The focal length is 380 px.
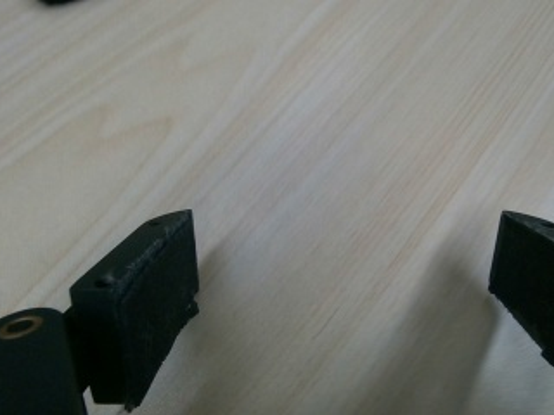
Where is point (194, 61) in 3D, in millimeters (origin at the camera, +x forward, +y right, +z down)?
(140, -30, -54)

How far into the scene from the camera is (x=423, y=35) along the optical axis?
139 millimetres

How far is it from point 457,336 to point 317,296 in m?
0.04

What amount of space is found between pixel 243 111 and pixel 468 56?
8.6cm

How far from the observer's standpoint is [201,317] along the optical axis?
0.11 meters

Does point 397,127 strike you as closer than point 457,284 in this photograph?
No

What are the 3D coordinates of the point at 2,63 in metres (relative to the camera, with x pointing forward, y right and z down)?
(0.145, -0.099, -0.052)

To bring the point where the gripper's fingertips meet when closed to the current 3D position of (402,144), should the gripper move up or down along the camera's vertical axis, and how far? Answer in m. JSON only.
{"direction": "up", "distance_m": 0.029}

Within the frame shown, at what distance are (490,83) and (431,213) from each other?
0.06 meters

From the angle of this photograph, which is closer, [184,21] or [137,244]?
[137,244]

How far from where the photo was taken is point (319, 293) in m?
0.11

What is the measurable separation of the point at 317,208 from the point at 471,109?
2.59 inches

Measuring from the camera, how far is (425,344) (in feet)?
0.32

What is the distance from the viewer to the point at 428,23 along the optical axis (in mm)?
142

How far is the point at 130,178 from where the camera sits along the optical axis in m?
0.12

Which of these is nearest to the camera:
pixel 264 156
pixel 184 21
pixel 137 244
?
pixel 137 244

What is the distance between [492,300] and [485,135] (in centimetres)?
5.5

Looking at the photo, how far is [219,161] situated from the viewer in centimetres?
12.4

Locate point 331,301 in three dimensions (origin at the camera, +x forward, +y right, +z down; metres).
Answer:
(0.105, 0.016, 0.027)

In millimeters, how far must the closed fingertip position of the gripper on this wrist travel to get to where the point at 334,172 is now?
21

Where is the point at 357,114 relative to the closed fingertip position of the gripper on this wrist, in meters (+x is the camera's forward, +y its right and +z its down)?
(0.015, 0.008, -0.039)

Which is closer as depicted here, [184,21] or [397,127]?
[397,127]

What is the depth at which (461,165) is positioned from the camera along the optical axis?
118 millimetres

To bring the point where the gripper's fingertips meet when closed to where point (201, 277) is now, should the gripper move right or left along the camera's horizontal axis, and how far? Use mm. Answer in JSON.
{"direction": "left", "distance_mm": 42}

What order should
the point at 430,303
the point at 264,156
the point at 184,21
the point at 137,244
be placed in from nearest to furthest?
the point at 137,244
the point at 430,303
the point at 264,156
the point at 184,21

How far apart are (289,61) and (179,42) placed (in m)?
0.04

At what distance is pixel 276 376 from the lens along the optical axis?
0.324 feet
